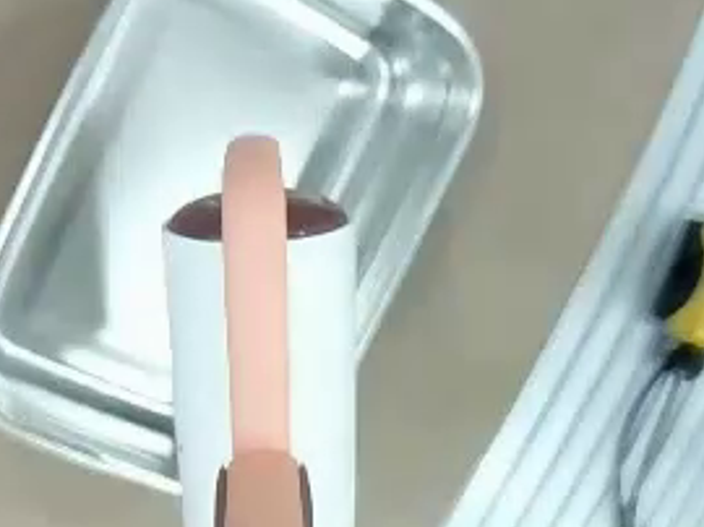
The nearer to the camera, of the roll @ (264, 337) and point (595, 1), is the roll @ (264, 337).
The nearer to the camera, of point (483, 14) and point (381, 9), is point (381, 9).
The nearer to the camera, of point (110, 134) and point (251, 429), is point (251, 429).
The depth at point (118, 285) is 34.1 cm.
